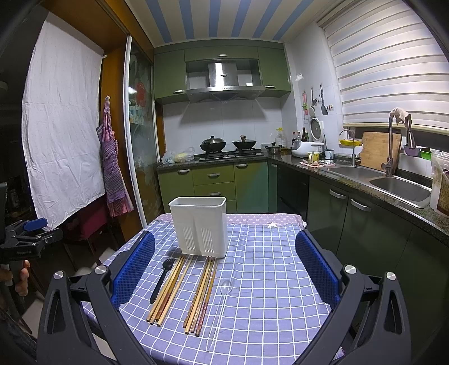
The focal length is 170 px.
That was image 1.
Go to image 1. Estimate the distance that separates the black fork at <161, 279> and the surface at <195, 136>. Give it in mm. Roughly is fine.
distance from the black fork at <161, 279> to the surface at <195, 136> is roughly 2182 mm
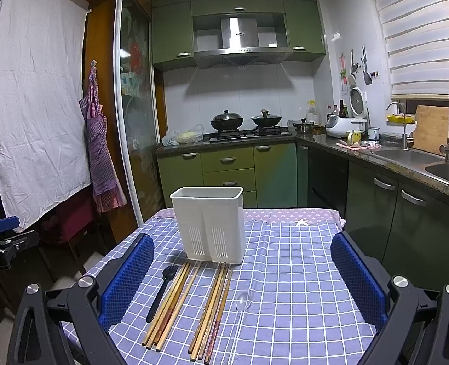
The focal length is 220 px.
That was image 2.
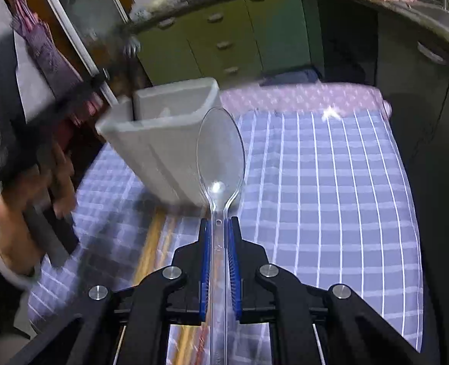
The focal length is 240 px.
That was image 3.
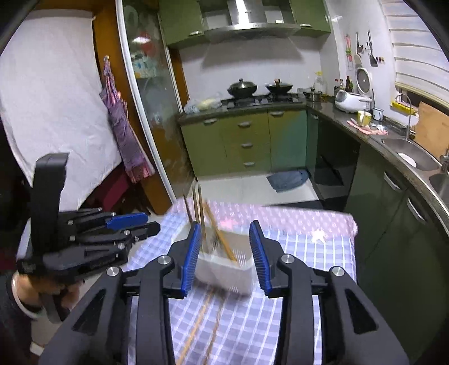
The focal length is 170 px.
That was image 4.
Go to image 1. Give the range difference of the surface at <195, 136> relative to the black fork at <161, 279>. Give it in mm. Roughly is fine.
The depth of the surface at <195, 136> exceeds that of the black fork at <161, 279> by 1967 mm.
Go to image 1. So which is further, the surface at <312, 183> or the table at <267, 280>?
In terms of distance to the camera, between the surface at <312, 183> and the table at <267, 280> the larger belongs to the surface at <312, 183>.
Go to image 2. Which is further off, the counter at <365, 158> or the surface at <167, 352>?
Between the counter at <365, 158> and the surface at <167, 352>, the greater distance from the camera belongs to the counter at <365, 158>.
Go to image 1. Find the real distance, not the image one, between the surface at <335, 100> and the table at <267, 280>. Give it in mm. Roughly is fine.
The surface at <335, 100> and the table at <267, 280> sit about 1728 mm from each other.
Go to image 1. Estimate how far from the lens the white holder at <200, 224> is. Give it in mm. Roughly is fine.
The white holder at <200, 224> sits 422 mm from the camera.
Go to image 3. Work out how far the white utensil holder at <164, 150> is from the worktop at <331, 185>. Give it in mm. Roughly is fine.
The white utensil holder at <164, 150> and the worktop at <331, 185> are 215 mm apart.
